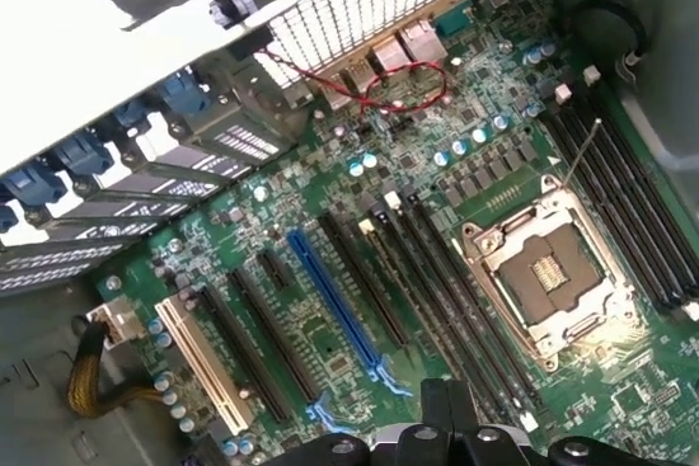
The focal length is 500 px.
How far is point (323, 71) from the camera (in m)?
0.27
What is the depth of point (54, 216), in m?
0.19
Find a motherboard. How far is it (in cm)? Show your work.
Pixel: (432, 243)
Endpoints: (221, 448), (662, 176)
Span in pixels = √((662 − 221)² + (448 − 176)²) = 518 px
Real span ≈ 30.6 cm
Distance = focal length × real span ÷ span in pixels = 500 × 30.6 ÷ 518 = 29.5 cm
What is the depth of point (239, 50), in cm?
16.2
